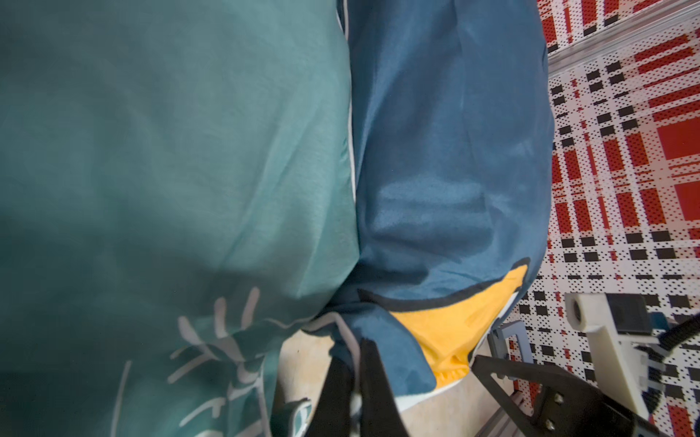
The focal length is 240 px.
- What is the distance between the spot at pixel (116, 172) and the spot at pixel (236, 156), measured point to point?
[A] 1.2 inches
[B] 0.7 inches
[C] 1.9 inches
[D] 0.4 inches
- [A]
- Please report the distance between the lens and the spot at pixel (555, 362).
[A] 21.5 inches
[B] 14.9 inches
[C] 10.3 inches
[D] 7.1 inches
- [A]
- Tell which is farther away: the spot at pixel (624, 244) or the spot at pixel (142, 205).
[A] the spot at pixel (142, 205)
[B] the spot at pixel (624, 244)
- [B]
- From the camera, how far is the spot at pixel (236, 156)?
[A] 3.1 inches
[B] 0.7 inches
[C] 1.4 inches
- [A]
